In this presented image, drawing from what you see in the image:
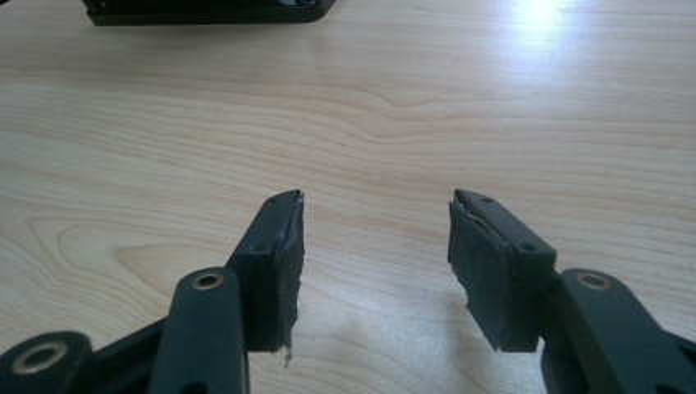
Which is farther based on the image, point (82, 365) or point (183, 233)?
point (183, 233)

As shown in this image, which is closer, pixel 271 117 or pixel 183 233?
pixel 183 233

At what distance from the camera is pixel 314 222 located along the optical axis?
0.520ft

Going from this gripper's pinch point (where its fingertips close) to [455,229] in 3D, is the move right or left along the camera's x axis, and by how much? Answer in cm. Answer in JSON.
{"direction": "right", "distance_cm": 2.1}

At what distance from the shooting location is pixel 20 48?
14.45 inches

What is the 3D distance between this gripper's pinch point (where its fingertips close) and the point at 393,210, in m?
0.043

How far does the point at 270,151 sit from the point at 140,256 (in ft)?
0.263

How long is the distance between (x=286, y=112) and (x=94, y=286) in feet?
0.426

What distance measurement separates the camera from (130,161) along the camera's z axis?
211 mm

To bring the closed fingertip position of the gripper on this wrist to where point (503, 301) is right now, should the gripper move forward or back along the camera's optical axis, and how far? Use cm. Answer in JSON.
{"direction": "back", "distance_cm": 3.9}

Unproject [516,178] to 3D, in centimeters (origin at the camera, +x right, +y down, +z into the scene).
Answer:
(7.2, -0.8, 15.2)

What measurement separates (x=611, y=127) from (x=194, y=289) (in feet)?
0.595

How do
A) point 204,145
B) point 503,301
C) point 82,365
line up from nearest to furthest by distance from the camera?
1. point 82,365
2. point 503,301
3. point 204,145

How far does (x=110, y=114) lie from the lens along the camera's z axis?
9.78 inches

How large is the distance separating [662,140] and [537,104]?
52 mm

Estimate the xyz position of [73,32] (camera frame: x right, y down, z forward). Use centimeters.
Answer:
(-28.5, -17.1, 36.8)

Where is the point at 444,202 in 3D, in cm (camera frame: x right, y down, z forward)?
(4.1, 0.3, 15.2)

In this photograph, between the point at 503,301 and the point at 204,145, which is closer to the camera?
the point at 503,301

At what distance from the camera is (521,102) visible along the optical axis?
0.588 ft

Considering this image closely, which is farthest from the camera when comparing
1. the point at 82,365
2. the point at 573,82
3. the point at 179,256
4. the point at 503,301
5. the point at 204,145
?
the point at 204,145

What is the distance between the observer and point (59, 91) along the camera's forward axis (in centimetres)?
28.7

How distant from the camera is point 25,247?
0.183m

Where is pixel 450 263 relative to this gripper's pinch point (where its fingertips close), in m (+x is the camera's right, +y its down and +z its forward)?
(0.028, 0.018, 0.016)

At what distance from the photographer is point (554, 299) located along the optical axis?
67 mm

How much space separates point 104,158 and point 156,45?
0.141m

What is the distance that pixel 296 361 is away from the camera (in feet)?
0.404

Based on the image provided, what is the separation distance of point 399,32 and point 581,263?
0.608ft
